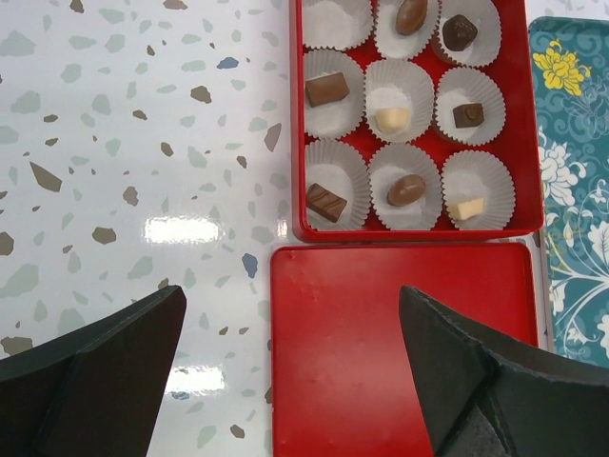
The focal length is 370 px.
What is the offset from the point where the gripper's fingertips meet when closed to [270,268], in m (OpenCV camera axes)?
(-0.026, 0.008, 0.174)

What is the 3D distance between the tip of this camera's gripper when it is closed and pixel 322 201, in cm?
17.7

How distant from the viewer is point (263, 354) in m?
0.316

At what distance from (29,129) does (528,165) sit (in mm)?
422

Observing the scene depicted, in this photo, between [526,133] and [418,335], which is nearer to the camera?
[418,335]

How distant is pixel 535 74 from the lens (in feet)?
1.247

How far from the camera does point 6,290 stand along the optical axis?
292mm

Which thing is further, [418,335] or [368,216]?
[368,216]

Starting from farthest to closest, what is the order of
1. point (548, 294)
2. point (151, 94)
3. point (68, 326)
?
1. point (548, 294)
2. point (151, 94)
3. point (68, 326)

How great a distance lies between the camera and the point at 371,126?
32.4 cm

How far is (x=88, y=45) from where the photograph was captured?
0.321 metres

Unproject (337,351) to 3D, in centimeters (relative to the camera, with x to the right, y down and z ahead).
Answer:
(2.3, 10.5, 32.5)

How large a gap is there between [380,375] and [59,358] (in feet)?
0.963

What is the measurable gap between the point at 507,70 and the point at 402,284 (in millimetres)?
218

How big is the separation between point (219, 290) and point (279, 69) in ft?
0.683

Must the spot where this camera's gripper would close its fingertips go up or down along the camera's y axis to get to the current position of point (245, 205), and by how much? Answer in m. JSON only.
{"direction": "up", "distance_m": 0.048}

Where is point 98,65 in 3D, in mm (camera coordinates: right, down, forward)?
(-185, -145, 320)

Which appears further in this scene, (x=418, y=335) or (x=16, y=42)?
(x=16, y=42)

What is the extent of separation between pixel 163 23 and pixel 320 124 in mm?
169

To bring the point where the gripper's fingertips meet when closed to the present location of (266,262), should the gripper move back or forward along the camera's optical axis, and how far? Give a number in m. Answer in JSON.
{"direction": "forward", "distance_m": 0.176}

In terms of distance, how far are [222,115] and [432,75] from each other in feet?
0.660

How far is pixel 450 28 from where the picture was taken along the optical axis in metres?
0.360

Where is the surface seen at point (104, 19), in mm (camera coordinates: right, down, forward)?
(-183, -188, 325)

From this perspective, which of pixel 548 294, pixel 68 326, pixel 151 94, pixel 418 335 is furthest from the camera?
pixel 548 294

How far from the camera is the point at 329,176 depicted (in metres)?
0.335

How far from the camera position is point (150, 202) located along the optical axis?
315 mm

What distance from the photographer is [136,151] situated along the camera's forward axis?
1.042 ft
